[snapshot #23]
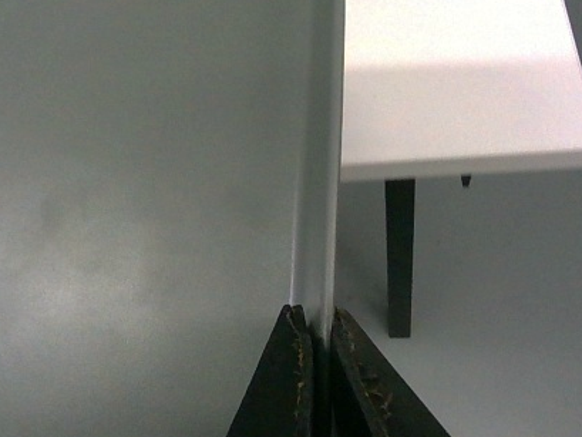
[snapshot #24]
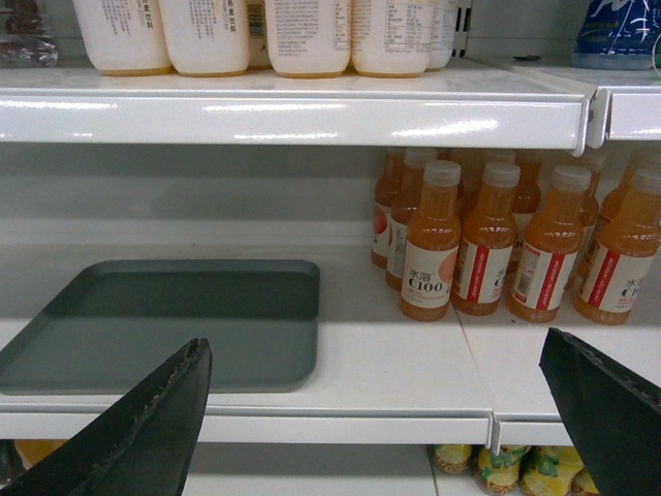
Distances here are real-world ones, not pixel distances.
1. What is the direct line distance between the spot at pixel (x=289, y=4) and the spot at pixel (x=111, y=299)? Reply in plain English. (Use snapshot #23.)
From the spot at pixel (x=289, y=4) to the spot at pixel (x=111, y=299) it is 3.0 inches.
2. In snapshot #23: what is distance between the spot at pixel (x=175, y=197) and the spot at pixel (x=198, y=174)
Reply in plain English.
The Euclidean distance from the spot at pixel (x=175, y=197) to the spot at pixel (x=198, y=174) measures 0.3 inches.
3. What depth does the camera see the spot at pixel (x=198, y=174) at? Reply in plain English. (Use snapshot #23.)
The spot at pixel (x=198, y=174) lies at roughly 4.7 inches from the camera.
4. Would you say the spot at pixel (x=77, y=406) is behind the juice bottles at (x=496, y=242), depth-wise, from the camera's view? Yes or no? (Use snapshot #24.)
no
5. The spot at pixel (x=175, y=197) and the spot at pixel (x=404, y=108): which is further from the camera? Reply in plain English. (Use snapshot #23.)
Of the spot at pixel (x=175, y=197) and the spot at pixel (x=404, y=108), the camera is farther from the spot at pixel (x=404, y=108).
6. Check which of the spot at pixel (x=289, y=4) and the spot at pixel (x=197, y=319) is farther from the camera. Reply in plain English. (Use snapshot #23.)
Of the two, the spot at pixel (x=289, y=4) and the spot at pixel (x=197, y=319), the farther is the spot at pixel (x=289, y=4).
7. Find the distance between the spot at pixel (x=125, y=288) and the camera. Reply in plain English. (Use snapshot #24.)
Along the camera's viewing axis, the spot at pixel (x=125, y=288) is 22.8 inches out.
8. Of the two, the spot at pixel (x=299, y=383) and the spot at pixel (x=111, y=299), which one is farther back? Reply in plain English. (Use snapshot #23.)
Between the spot at pixel (x=299, y=383) and the spot at pixel (x=111, y=299), the more distant from the lens is the spot at pixel (x=111, y=299).
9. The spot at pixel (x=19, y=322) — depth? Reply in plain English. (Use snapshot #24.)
The camera sees the spot at pixel (x=19, y=322) at a depth of 20.3 inches.
